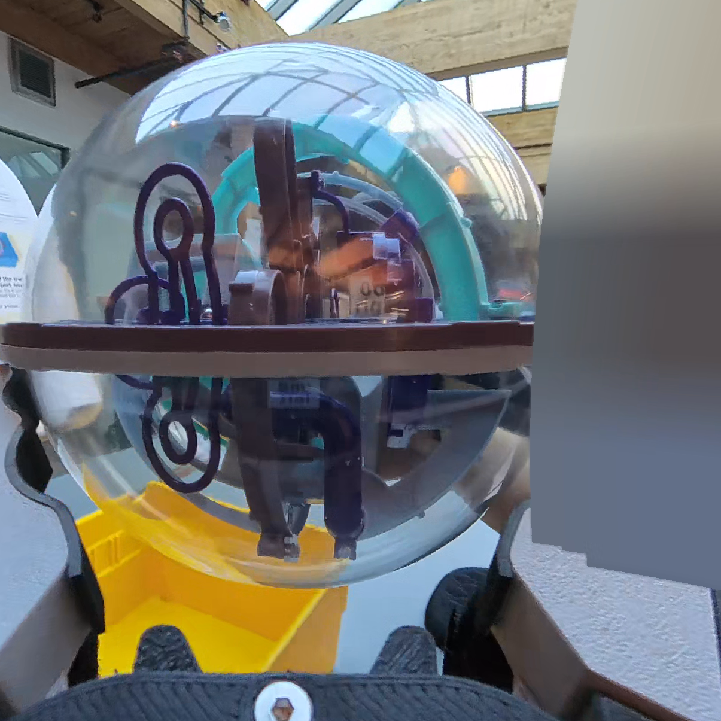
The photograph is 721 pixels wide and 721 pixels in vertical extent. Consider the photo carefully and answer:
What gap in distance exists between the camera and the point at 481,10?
412.7 cm

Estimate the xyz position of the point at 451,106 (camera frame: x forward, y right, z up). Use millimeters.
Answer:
(125, 21, 62)

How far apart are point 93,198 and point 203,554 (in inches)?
3.38

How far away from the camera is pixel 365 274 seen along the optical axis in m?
0.10

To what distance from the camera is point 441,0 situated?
4.20 metres

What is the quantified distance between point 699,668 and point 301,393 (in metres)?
0.07

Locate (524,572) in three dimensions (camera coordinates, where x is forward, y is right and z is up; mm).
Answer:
(71, 22, -30)

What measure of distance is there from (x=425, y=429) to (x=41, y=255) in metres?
0.10

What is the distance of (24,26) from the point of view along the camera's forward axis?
152.19 inches

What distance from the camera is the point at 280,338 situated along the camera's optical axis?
0.255 ft

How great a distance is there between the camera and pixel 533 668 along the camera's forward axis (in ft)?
0.22

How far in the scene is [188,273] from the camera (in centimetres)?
9.7

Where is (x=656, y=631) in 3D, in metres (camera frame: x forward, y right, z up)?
(0.065, 0.036, -0.034)

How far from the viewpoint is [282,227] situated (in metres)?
0.10

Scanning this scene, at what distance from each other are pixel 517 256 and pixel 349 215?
40 millimetres

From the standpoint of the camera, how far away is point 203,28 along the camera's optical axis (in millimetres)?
4243
